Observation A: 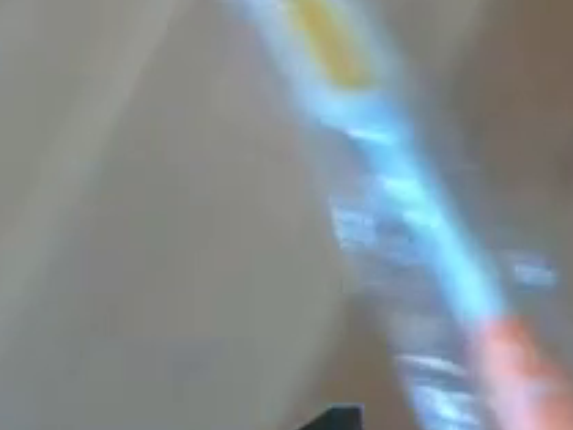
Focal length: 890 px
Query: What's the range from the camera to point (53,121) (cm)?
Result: Approximately 14.7 cm
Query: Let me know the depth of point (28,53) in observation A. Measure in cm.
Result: Approximately 15.1 cm
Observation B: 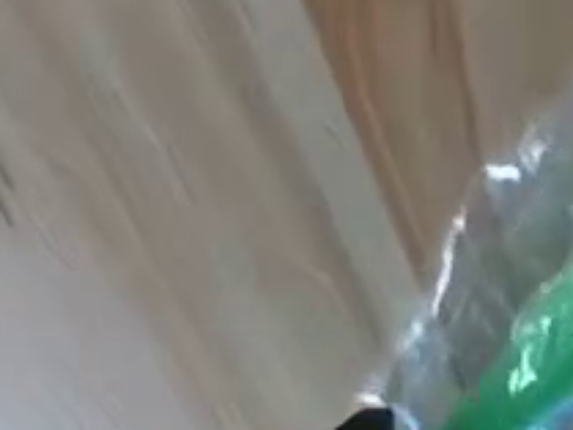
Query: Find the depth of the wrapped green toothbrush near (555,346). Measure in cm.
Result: Approximately 9.2 cm
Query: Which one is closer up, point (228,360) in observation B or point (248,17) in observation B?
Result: Point (248,17) in observation B
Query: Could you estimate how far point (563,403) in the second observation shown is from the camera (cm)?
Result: Approximately 9.5 cm
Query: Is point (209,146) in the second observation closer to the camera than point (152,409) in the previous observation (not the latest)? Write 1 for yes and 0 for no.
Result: 1
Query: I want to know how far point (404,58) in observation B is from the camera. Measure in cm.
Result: Approximately 8.5 cm
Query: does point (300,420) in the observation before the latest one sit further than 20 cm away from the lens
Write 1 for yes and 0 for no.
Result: 0
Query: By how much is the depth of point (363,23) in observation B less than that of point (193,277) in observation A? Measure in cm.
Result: 5.3 cm
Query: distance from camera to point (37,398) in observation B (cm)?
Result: Approximately 13.1 cm
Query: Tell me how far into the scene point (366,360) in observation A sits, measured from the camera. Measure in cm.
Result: Approximately 13.3 cm
